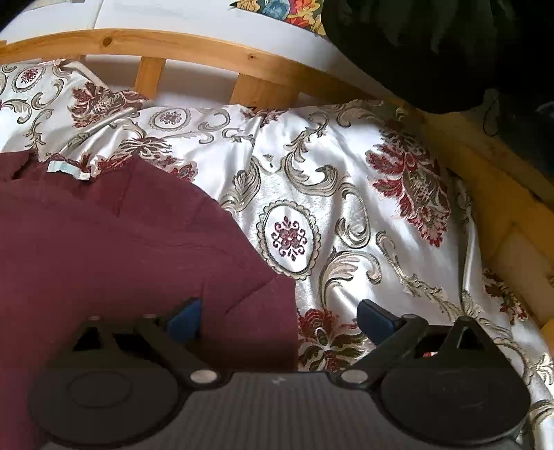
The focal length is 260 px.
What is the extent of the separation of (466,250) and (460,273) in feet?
0.105

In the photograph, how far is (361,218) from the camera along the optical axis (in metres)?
0.250

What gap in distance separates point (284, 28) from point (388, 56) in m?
0.305

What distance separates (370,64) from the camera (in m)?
0.238

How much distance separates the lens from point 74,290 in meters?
0.134

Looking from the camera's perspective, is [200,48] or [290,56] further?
[290,56]

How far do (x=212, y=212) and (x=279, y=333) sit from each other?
11.9 centimetres

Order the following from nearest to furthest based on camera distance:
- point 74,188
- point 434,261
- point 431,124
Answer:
point 74,188, point 434,261, point 431,124

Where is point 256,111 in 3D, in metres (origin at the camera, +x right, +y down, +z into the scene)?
(-0.044, -0.238, 0.429)

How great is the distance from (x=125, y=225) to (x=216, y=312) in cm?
10.9

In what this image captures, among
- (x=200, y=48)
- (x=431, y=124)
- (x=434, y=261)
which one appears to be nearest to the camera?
(x=434, y=261)

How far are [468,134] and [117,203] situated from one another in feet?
1.671

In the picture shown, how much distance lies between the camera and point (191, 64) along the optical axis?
1.196 ft

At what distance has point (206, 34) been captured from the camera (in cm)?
36.6

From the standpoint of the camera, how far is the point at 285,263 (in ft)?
0.777

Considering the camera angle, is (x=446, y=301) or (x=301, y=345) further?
(x=446, y=301)

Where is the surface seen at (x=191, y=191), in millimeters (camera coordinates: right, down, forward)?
(-80, -45, 223)

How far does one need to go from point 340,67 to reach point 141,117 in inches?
16.09

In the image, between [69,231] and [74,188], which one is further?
[74,188]

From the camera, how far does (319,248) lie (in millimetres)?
242

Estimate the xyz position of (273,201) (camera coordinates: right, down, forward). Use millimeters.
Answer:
(-7, -41, 264)

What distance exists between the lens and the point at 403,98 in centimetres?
26.9

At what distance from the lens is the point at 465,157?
33.5 cm
